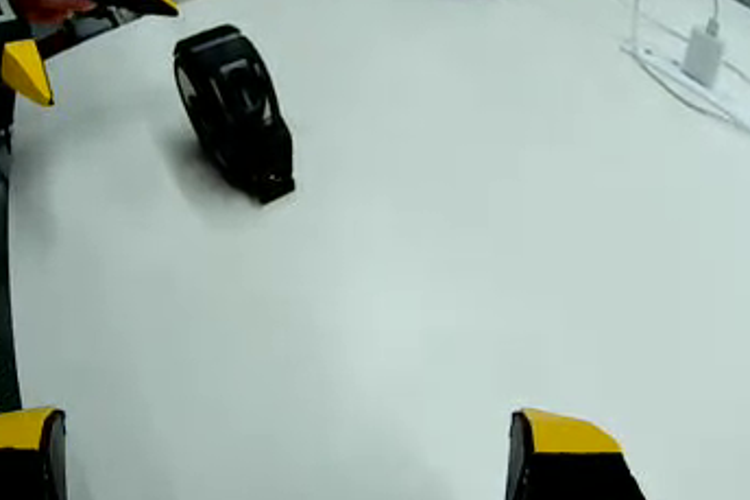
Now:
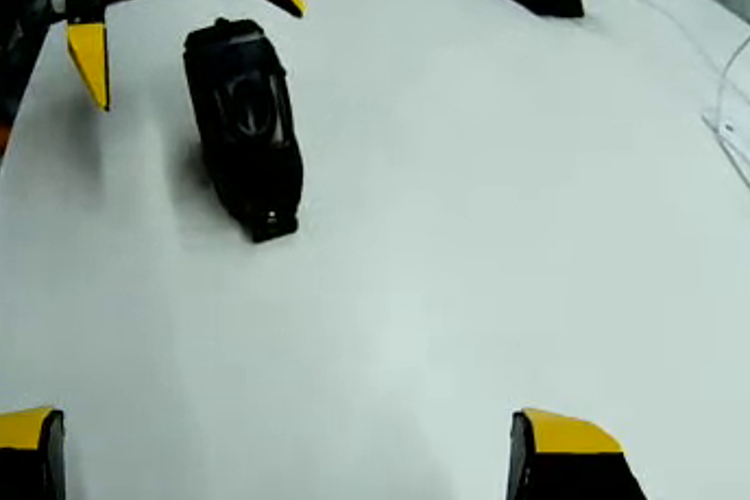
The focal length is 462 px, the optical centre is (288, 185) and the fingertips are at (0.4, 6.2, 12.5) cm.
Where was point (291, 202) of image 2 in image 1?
[287, 166]
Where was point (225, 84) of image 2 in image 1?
[220, 71]
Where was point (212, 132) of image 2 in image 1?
[212, 117]
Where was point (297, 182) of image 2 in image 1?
[288, 150]
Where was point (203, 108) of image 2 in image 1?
[199, 98]
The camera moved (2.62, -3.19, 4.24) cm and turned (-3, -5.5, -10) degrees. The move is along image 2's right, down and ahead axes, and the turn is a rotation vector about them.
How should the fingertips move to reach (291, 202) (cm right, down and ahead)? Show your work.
In image 1: (287, 166)
Lens distortion: small
Corrected for the turn = (287, 166) rotated by (3, 5.5, 10) degrees = (337, 146)
Disparity in y = 146 - 202 = -56 px
Pixels from centre = 146 - 185 = -39 px
Depth = (focal length · move down - pixels from centre · move ahead) / disparity = (462 · (-3.19) - (-39) · 4.24) / (-56) = (-1473.78 - (-165.36)) / (-56) = -1308.42 / (-56) = 23.4 cm
Right of the camera = (x - centre x) · depth / focal length = (291 - 288) · 23.4 / 462 = 0.2 cm
Down from the camera = (y - centre y) · depth / focal length = (202 - 185) · 23.4 / 462 = 0.9 cm
From the fingertips = (right, down, depth) - fingertips = (0.2, 0.9, 23.4) - (0.4, 6.2, 12.5) = (-0.2, -5.3, 10.9) cm
Between the fingers? no
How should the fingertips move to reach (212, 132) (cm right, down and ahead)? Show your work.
In image 1: (212, 117)
Lens distortion: small
Corrected for the turn = (212, 117) rotated by (3, 5.5, 10) degrees = (271, 85)
Disparity in x = 271 - 212 = 59 px
Pixels from centre = 271 - 288 = -17 px
Depth = (focal length · move right - pixels from centre · move ahead) / disparity = (462 · 2.62 - (-17) · 4.24) / 59 = (1210.44 - (-72.08)) / 59 = 1282.52 / 59 = 21.7 cm
Right of the camera = (x - centre x) · depth / focal length = (212 - 288) · 21.7 / 462 = -3.6 cm
Down from the camera = (y - centre y) · depth / focal length = (132 - 185) · 21.7 / 462 = -2.5 cm
From the fingertips = (right, down, depth) - fingertips = (-3.6, -2.5, 21.7) - (0.4, 6.2, 12.5) = (-4.0, -8.7, 9.2) cm
Between the fingers? no
